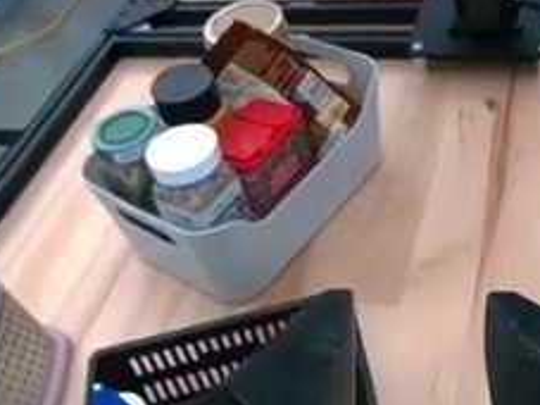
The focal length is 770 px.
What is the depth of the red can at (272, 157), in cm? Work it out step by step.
Real size ≈ 7.0 cm
Edges: (249, 101), (287, 193)
Size in the image = √((287 − 249)² + (193 − 101)²) = 100 px
Distance from the camera = focal length × real size / size in the image = 770 × 7.0 / 100 = 53.9 cm
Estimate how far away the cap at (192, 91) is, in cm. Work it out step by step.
Real size ≈ 4.1 cm
Edges: (155, 101), (215, 86)
Size in the image = √((215 − 155)² + (101 − 86)²) = 62 px
Distance from the camera = focal length × real size / size in the image = 770 × 4.1 / 62 = 50.9 cm
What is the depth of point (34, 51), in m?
2.492
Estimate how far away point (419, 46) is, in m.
0.672
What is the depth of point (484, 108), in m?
0.632
